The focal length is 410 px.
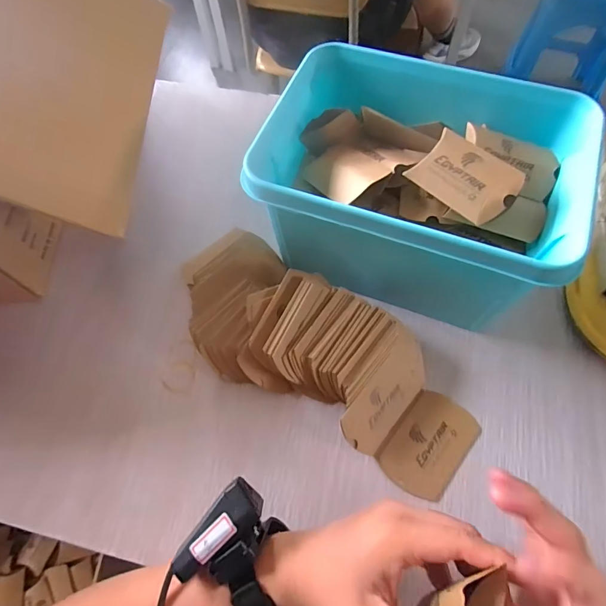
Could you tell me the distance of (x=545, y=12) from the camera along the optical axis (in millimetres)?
1357

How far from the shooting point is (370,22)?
1.100 m

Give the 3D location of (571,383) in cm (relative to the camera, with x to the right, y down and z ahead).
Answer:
(27.2, 8.1, 40.7)

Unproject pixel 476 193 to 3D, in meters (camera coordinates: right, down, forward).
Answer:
(0.142, -0.089, 0.329)

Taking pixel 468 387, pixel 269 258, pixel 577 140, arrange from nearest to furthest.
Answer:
pixel 577 140 < pixel 468 387 < pixel 269 258

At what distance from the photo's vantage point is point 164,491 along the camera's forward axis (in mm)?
382

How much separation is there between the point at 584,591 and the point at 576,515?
0.189 metres

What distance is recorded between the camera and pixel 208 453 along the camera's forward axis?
392 mm

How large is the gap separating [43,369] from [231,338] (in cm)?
21.9

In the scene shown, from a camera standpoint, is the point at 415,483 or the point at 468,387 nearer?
the point at 415,483

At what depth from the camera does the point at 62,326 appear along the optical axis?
0.467 metres

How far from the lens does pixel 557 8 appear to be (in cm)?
132.5

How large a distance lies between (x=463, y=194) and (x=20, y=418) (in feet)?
1.587

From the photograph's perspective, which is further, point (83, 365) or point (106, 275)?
point (106, 275)

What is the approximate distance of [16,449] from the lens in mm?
412

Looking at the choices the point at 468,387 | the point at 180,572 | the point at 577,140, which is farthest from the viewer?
the point at 468,387

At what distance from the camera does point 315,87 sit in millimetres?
405

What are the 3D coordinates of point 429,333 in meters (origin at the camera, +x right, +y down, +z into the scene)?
(0.137, 0.033, 0.436)

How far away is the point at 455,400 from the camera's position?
1.331 ft

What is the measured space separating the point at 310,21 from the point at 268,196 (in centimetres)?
90.7

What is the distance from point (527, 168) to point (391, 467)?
11.71 inches

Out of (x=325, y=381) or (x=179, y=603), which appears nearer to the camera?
(x=179, y=603)

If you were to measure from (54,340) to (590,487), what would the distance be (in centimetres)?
56.4
